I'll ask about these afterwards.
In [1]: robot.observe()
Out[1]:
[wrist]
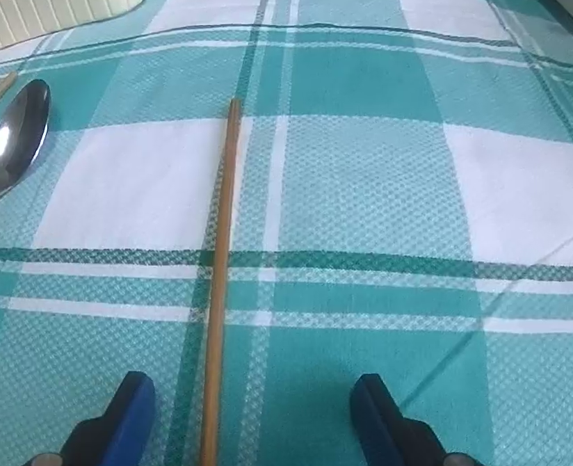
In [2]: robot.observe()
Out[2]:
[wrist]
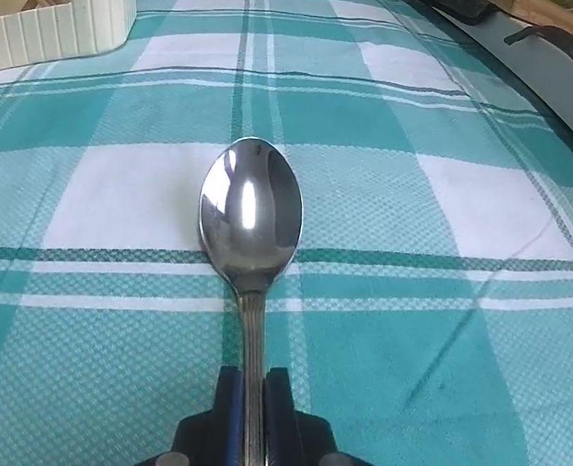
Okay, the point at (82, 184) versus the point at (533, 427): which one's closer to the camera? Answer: point at (533, 427)
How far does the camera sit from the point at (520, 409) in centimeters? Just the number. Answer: 12.3
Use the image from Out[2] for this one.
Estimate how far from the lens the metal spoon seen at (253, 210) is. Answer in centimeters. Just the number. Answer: 15.5
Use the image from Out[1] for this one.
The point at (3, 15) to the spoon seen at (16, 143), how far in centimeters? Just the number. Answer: 17.6
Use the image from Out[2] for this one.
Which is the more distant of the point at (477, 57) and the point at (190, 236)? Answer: point at (477, 57)
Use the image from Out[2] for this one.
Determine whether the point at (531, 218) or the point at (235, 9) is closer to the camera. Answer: point at (531, 218)
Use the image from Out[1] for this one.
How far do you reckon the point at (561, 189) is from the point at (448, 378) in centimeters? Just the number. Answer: 10.8
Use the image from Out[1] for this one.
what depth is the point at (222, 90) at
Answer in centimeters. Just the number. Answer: 20.8
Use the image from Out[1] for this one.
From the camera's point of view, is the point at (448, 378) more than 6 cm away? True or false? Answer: true
